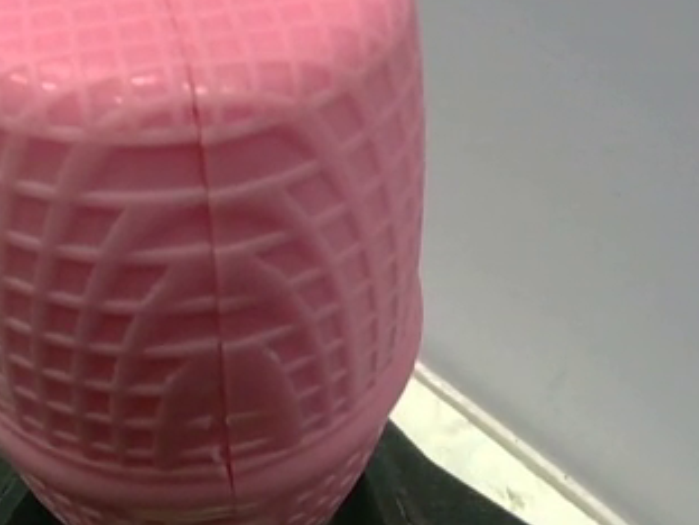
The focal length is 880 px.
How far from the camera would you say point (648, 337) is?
44.5cm

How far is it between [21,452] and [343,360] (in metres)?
0.030

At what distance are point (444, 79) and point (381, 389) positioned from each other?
15.07 inches

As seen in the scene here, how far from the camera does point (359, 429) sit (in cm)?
8.1

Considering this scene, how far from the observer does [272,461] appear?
0.076 metres

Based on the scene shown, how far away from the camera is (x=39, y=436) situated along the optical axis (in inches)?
2.85

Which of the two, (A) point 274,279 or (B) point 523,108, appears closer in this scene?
(A) point 274,279

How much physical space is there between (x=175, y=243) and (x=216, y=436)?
19 mm

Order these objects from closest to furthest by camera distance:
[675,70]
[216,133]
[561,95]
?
1. [216,133]
2. [675,70]
3. [561,95]

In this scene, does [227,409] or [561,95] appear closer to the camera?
[227,409]

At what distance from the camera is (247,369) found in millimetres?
68

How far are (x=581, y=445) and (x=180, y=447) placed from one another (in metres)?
0.484

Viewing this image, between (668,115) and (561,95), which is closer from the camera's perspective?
(668,115)

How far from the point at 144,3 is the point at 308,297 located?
25mm

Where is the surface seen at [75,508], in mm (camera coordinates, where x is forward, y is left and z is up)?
(80, 26, -23)

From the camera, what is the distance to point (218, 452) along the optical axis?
2.87 inches

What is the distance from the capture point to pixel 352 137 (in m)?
0.065

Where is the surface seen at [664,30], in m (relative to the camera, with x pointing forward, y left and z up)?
(0.355, -0.120, 0.089)

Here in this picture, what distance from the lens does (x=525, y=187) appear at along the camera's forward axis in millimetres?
449

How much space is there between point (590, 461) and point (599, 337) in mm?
96

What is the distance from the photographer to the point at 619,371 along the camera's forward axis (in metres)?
0.473

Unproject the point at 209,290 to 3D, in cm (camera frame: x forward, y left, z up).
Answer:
(6.3, 1.0, -0.2)

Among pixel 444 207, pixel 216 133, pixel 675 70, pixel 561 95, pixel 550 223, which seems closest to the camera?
pixel 216 133
